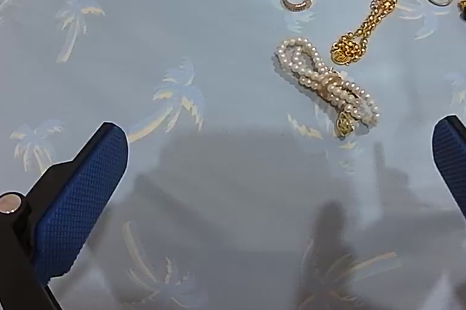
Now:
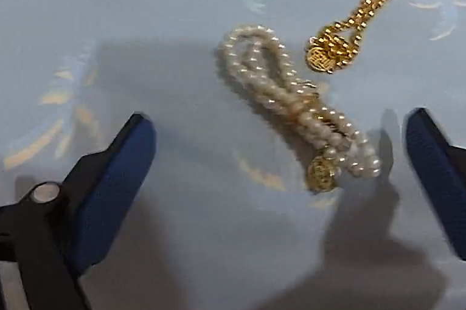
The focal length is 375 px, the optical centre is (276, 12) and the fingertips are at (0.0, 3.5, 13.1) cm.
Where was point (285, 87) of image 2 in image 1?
[317, 71]
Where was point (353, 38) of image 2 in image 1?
[362, 42]
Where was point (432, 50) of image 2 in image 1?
[418, 45]
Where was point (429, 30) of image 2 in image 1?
[415, 33]
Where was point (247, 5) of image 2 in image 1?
[290, 27]
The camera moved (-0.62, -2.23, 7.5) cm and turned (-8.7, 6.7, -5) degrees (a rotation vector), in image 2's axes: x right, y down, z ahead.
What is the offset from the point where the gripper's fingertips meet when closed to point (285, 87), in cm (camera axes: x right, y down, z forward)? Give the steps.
Match in image 1: (317, 71)
Lens distortion: small
Without the rotation = (317, 71) rotated by (8.7, -6.7, 5) degrees = (270, 15)
Disparity in y = 15 - 87 = -72 px
Pixels from centre = 15 - 12 = 3 px
Depth = (focal length × move down - pixels from centre × move ahead) / disparity = (375 × (-2.23) - 3 × 7.5) / (-72) = (-836.25 - 22.5) / (-72) = -858.75 / (-72) = 11.9 cm
Right of the camera = (x - centre x) × depth / focal length = (285 - 276) × 11.9 / 375 = 0.3 cm
Down from the camera = (y - centre y) × depth / focal length = (87 - 12) × 11.9 / 375 = 2.4 cm
From the fingertips = (right, down, depth) - fingertips = (0.3, 2.4, 11.9) - (0.0, 3.5, 13.1) = (0.3, -1.1, -1.2) cm
Is that point where the fingertips would close? maybe
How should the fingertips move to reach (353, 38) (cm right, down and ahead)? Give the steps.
Match in image 1: (362, 42)
Lens distortion: small
Without the rotation = (362, 42) rotated by (8.7, -6.7, 5) degrees = (316, -10)
Disparity in y = -10 - 38 = -48 px
Pixels from centre = -10 - 12 = -22 px
Depth = (focal length × move down - pixels from centre × move ahead) / disparity = (375 × (-2.23) - (-22) × 7.5) / (-48) = (-836.25 - (-165)) / (-48) = -671.25 / (-48) = 14.0 cm
Right of the camera = (x - centre x) × depth / focal length = (353 - 276) × 14.0 / 375 = 2.9 cm
Down from the camera = (y - centre y) × depth / focal length = (38 - 12) × 14.0 / 375 = 1.0 cm
From the fingertips = (right, down, depth) - fingertips = (2.9, 1.0, 14.0) - (0.0, 3.5, 13.1) = (2.9, -2.5, 0.9) cm
Is that point where the fingertips would close? no
